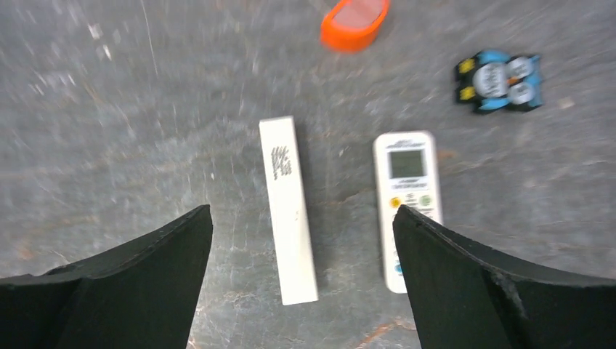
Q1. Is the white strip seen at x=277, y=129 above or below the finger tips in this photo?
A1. Above

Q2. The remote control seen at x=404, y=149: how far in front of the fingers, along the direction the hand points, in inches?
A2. Approximately 4 inches

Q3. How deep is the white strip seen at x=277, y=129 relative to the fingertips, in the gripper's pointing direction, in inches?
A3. Approximately 5 inches

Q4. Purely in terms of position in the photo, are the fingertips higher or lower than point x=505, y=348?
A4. Higher

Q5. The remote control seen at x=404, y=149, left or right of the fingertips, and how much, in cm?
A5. Right: 8 centimeters

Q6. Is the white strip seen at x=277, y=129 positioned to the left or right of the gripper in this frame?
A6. Left

